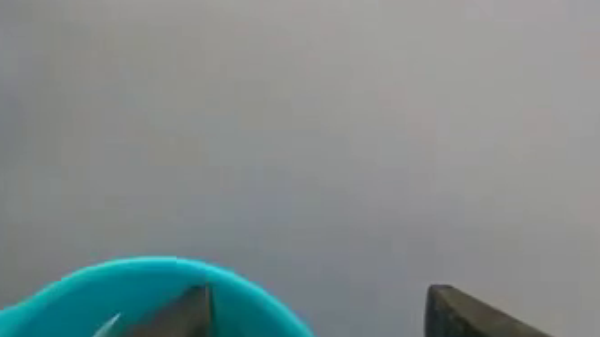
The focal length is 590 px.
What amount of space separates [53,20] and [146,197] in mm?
52

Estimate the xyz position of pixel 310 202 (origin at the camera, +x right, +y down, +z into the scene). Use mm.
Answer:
(3, 9, 151)

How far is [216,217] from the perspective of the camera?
151mm

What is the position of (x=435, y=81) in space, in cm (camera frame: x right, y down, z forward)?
(3.4, -2.2, 15.2)

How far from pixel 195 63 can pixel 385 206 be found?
0.061 metres

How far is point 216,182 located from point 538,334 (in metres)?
0.089

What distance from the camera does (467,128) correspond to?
152 millimetres

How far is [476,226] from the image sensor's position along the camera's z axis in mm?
152

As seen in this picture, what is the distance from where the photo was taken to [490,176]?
152mm

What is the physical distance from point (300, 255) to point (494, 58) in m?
0.070

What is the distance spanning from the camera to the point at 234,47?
15.2 cm

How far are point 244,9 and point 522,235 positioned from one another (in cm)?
9.2

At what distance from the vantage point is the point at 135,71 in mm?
152

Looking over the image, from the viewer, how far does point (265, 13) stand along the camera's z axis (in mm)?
152

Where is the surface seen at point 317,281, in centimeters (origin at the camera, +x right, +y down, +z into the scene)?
(0.5, 3.0, 15.1)

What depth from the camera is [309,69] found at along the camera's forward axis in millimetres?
152

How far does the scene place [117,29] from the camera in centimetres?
15.2
